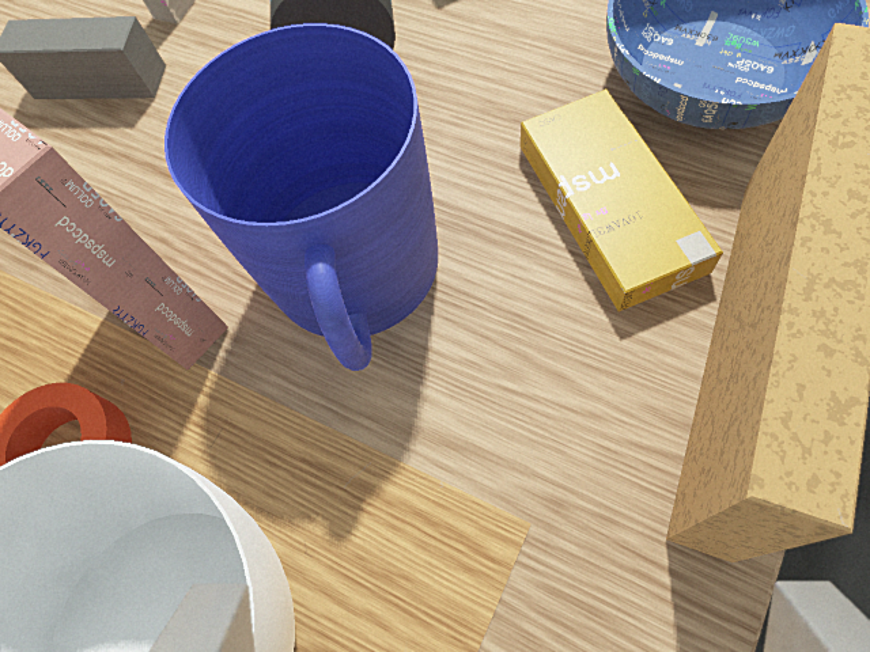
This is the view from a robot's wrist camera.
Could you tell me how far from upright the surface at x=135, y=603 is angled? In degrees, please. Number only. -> 90
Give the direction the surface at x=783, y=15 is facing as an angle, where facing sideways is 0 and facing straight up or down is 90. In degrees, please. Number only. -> 43
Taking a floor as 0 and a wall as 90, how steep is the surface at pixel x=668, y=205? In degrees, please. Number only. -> 0
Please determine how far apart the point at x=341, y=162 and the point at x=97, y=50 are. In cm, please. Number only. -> 15.1
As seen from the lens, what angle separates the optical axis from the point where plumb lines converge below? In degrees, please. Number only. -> 25
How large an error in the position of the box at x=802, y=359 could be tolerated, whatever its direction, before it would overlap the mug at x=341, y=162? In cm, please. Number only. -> 11.8
